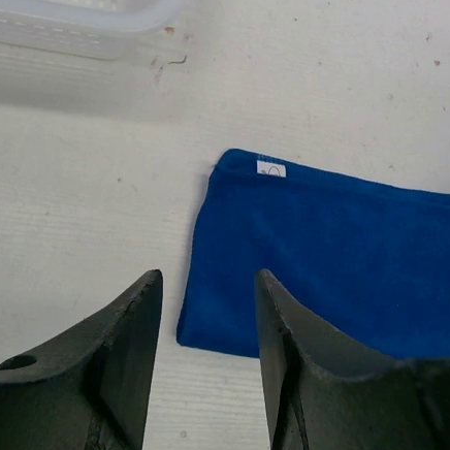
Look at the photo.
1. Tell me the along-axis distance from the gripper's tips to the blue towel at (380, 268). Measure in centimetres. No need to be exact. Leave out the unit.
10
2. which way to nudge the arm for the blue towel at (380, 268), left or right
right
